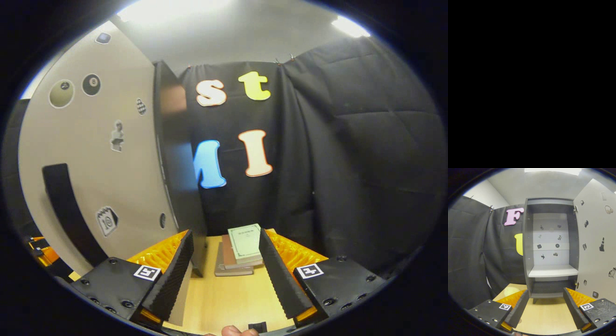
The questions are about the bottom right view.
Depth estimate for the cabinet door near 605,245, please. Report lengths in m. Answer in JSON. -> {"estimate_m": 0.177}
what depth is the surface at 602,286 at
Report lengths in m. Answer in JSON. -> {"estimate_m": 0.164}
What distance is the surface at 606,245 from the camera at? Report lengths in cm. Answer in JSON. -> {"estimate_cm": 17.0}
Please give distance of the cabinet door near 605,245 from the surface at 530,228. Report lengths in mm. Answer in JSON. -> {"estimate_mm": 574}
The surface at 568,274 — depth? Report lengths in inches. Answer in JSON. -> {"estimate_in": 17.4}
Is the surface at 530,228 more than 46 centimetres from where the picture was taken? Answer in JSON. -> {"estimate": true}
